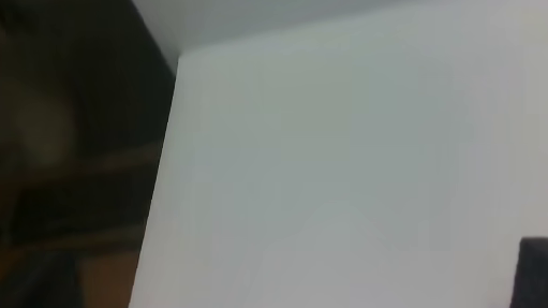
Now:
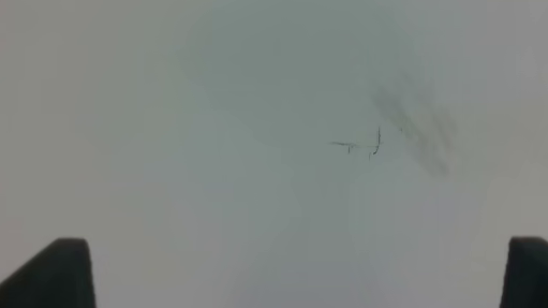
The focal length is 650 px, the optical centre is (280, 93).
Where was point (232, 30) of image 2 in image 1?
[358, 264]
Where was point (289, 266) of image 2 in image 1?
out of view
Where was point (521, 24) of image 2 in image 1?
out of view
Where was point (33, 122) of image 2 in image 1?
out of view
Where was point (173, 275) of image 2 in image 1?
out of view
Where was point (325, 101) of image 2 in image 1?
out of view
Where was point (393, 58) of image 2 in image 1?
[497, 261]
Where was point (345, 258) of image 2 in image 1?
out of view
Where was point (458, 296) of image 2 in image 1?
out of view
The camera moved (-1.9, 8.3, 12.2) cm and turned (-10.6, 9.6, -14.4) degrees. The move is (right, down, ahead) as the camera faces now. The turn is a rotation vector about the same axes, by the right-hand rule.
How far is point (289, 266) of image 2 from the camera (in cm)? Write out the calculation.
In image 1: out of view, so can't triangulate
Depth ≈ 35.2 cm
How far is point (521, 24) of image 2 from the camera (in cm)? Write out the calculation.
In image 1: out of view, so can't triangulate
Depth ≈ 44.4 cm
